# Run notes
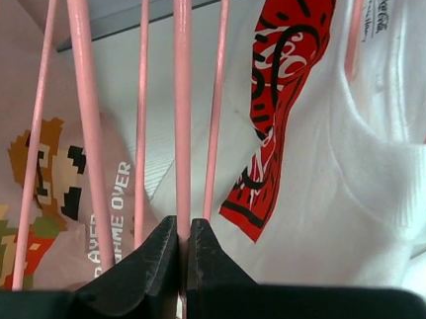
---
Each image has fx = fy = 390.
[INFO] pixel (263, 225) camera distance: 0.27m
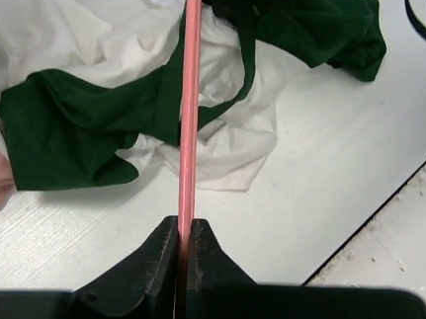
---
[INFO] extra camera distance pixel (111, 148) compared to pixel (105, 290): 0.32m
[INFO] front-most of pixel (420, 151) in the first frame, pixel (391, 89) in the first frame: Pixel (420, 151) in the first frame
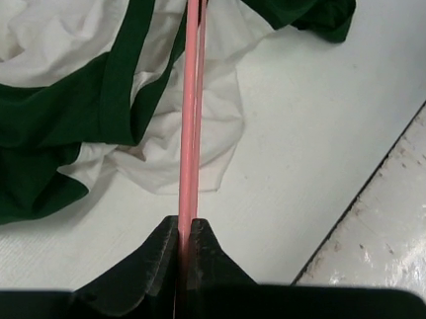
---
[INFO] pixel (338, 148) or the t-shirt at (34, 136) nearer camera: The t-shirt at (34, 136)
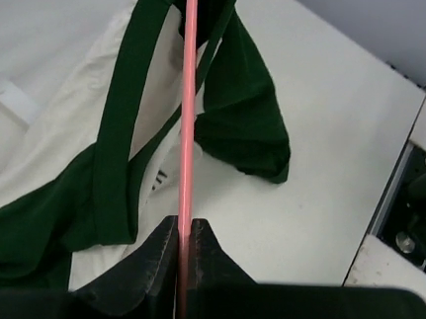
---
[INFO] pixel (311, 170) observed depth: 0.55m
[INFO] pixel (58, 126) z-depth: 0.30m
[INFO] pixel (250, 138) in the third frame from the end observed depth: 0.46m
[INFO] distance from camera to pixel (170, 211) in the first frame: 0.42m
